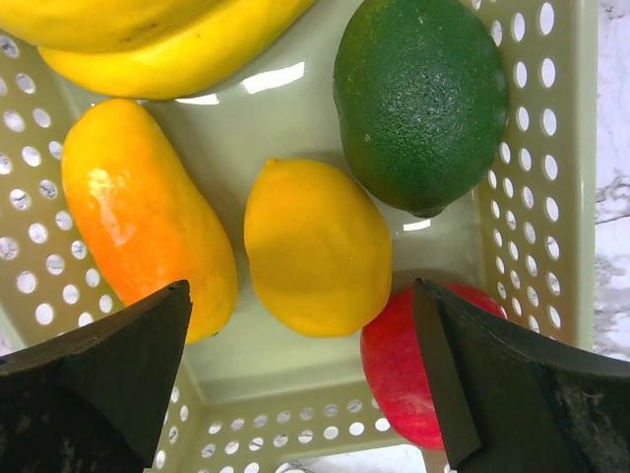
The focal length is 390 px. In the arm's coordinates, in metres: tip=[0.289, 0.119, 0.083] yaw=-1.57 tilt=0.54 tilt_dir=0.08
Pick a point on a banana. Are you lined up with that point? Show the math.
Banana: pixel (182, 63)
Where the gripper would land: (304, 281)
Offset right in the image ≈ -0.047 m
Offset up in the image ≈ 0.083 m
Image right, in the arm's axes = (cos(yaw), sin(yaw)) = (cos(-1.57), sin(-1.57)) = (0.001, -1.000)
Image up, in the arm's axes = (-sin(yaw), cos(yaw)) = (1.000, 0.001)
Move = offset right · image right + offset up · image up = -0.047 · (0.001, -1.000) + 0.083 · (1.000, 0.001) = (0.083, 0.047) m
New position = tip + move = (0.289, 0.119) + (0.083, 0.047) = (0.372, 0.166) m
Length of the move = √(0.083² + 0.047²) = 0.095 m
Lined up (within 0.02 m)? 0.095 ≥ 0.02, so no
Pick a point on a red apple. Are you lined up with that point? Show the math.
Red apple: pixel (390, 350)
Where the gripper would land: (304, 281)
Offset right in the image ≈ 0.037 m
Offset up in the image ≈ -0.036 m
Image right, in the arm's axes = (cos(yaw), sin(yaw)) = (cos(-1.57), sin(-1.57)) = (0.001, -1.000)
Image up, in the arm's axes = (-sin(yaw), cos(yaw)) = (1.000, 0.001)
Move = offset right · image right + offset up · image up = 0.037 · (0.001, -1.000) + (-0.036) · (1.000, 0.001) = (-0.036, -0.037) m
New position = tip + move = (0.289, 0.119) + (-0.036, -0.037) = (0.253, 0.082) m
Length of the move = √((-0.036)² + (-0.037)²) = 0.052 m
Lined up (within 0.02 m)? 0.052 ≥ 0.02, so no
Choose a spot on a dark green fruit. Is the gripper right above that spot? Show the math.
Dark green fruit: pixel (420, 81)
Where the gripper would land: (304, 281)
Offset right in the image ≈ 0.040 m
Offset up in the image ≈ 0.074 m
Image right, in the arm's axes = (cos(yaw), sin(yaw)) = (cos(-1.57), sin(-1.57)) = (0.001, -1.000)
Image up, in the arm's axes = (-sin(yaw), cos(yaw)) = (1.000, 0.001)
Move = offset right · image right + offset up · image up = 0.040 · (0.001, -1.000) + 0.074 · (1.000, 0.001) = (0.074, -0.040) m
New position = tip + move = (0.289, 0.119) + (0.074, -0.040) = (0.363, 0.079) m
Length of the move = √(0.074² + (-0.040)²) = 0.084 m
Lined up (within 0.02 m)? 0.084 ≥ 0.02, so no
